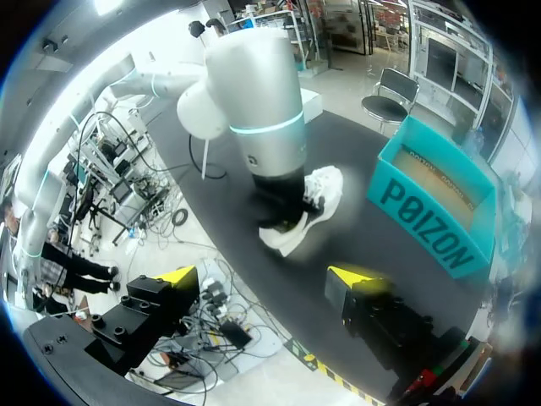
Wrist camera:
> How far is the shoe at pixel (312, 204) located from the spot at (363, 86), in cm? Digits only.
298.6
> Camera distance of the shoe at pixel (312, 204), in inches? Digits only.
12.8
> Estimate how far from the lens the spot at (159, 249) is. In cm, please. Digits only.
149.4
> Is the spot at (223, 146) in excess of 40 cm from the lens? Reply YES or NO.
YES
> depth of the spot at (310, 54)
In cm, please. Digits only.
249.8
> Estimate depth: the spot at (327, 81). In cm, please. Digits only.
232.9
